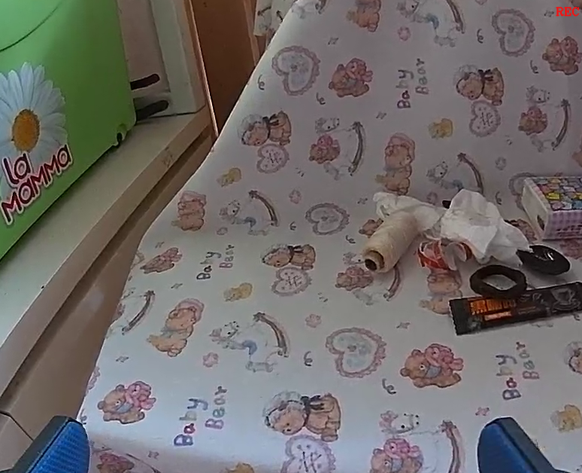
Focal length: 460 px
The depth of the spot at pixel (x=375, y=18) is 0.304 metres.
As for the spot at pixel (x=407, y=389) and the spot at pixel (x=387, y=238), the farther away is the spot at pixel (x=387, y=238).
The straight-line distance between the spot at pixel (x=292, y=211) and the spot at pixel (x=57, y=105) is 0.230 metres.
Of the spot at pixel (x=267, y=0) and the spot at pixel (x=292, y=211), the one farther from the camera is the spot at pixel (x=267, y=0).
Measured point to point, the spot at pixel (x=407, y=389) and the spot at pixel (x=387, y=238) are 0.105 metres apart.
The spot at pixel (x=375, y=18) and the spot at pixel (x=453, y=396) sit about 0.255 metres from each other.
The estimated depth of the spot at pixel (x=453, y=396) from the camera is 0.214 metres.
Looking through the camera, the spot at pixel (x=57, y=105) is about 0.364 metres away.
